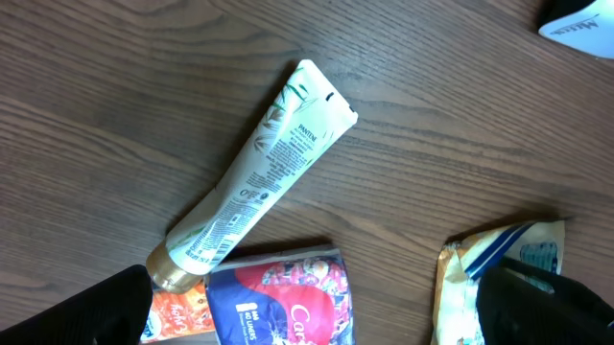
How far must the end effector move forward until its tips are level with the small orange packet at (179, 312)? No need to be exact. Tell me briefly. Answer: Looks like 13 cm.
The small orange packet at (179, 312): lateral and vertical shift needed to align the TCP? No need to be exact. Tell me briefly. Answer: Adjust 12 cm to the left and 17 cm down.
How far apart are the fingertips and the white shampoo tube at (310, 115)? No need to be exact. Tell me briefly. Answer: 16 cm from the fingertips.
